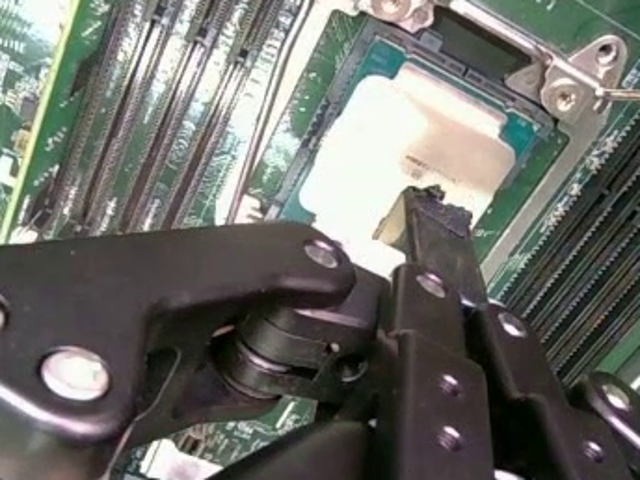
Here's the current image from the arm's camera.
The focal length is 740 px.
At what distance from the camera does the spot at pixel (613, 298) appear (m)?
around 0.200 m
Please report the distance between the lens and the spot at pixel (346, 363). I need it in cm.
around 11.8 cm
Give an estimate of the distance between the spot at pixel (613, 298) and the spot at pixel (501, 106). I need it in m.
around 0.068 m
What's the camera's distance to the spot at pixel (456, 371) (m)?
around 0.098 m
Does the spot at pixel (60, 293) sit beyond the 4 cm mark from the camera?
yes
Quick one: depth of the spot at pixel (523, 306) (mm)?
around 204 mm
